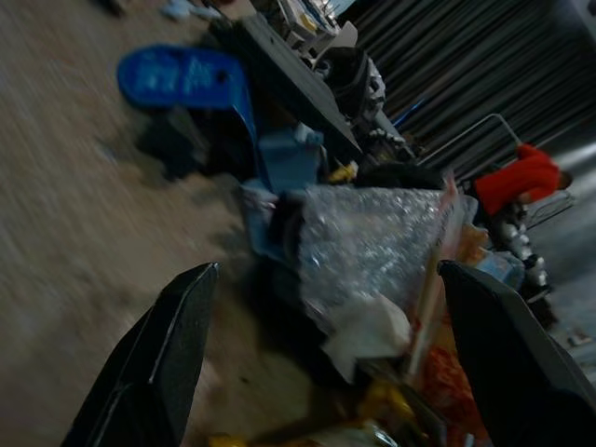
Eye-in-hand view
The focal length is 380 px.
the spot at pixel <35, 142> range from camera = 6.9 inches.
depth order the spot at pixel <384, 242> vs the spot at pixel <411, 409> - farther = The spot at pixel <384, 242>.
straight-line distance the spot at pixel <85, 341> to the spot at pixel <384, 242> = 6.3 inches.
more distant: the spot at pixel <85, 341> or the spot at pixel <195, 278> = The spot at pixel <85, 341>.
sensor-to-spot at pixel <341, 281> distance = 8.1 inches.
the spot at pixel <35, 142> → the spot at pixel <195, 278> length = 5.3 inches.
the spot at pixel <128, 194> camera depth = 8.1 inches.
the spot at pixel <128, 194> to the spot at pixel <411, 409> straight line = 7.4 inches.
